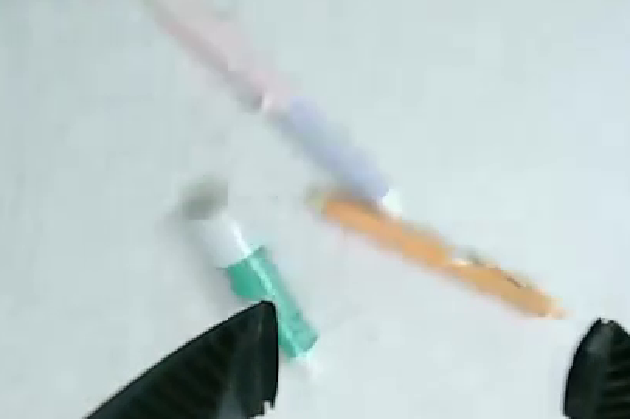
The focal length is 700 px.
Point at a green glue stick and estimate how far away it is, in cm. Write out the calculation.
Position in the image: (249, 267)
Edge pixels: (195, 188), (303, 355)
Apparent size = √((303 − 195)² + (355 − 188)²) = 199 px
True size ≈ 8.4 cm
Distance from the camera = focal length × true size ÷ apparent size = 700 × 8.4 ÷ 199 = 29.5 cm
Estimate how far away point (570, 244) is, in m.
0.348
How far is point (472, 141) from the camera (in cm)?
32.0
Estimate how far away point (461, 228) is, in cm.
32.3
